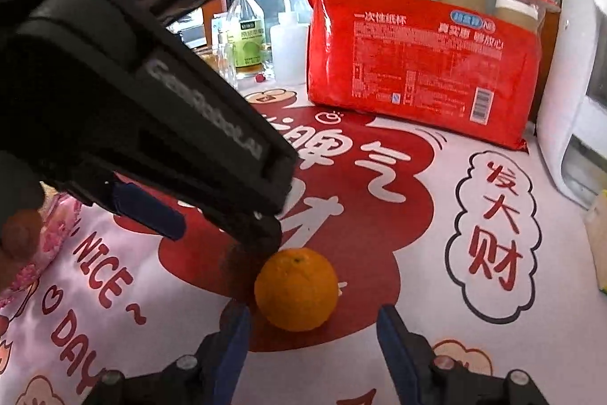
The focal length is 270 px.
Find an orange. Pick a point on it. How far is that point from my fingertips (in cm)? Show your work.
Where the fingertips would meet: pixel (316, 313), depth: about 12.9 cm
Orange: pixel (296, 287), depth: about 11.5 cm
Ahead = object depth - fingertip depth = 11.5 - 12.9 = -1.4 cm
Right of the fingertips: about -0.9 cm
Down from the fingertips: about -1.5 cm
Total distance = sqrt(ahead^2 + right^2 + down^2) = sqrt((-1.4)^2 + (-0.9)^2 + (-1.5)^2) = 2.2 cm
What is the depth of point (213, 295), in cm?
15.1
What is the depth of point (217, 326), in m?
0.14
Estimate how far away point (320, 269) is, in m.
0.12
